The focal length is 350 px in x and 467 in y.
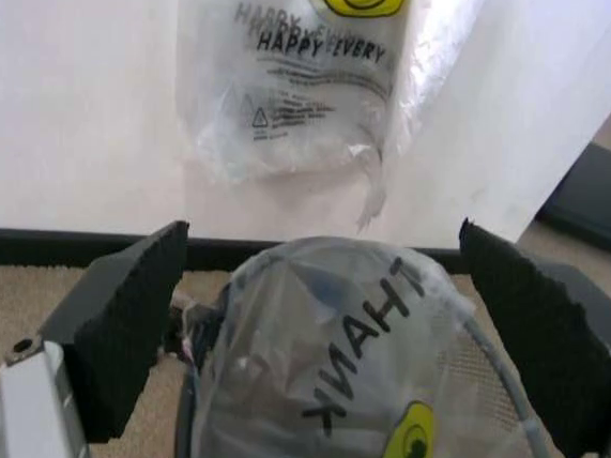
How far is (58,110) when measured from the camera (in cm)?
37.0

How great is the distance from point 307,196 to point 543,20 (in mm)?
353

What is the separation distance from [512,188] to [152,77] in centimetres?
60.1

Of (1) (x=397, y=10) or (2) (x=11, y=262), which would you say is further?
(2) (x=11, y=262)

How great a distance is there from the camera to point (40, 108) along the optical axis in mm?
365

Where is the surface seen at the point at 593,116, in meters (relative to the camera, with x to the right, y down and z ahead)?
(0.471, -0.138, 0.578)

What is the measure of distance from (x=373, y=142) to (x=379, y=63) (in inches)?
2.94

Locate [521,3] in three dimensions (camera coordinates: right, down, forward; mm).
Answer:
(268, -209, 436)

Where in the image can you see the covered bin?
(478,376)

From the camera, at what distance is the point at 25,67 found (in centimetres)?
34.1

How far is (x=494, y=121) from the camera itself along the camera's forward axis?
1.750 feet

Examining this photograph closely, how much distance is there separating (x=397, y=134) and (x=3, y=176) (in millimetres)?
448

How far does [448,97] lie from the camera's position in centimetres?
48.7

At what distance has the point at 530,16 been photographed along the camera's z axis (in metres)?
0.45

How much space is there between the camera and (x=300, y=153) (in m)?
0.43

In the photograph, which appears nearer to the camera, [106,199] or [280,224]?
[106,199]

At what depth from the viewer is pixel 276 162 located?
16.24 inches

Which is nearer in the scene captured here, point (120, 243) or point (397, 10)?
point (397, 10)
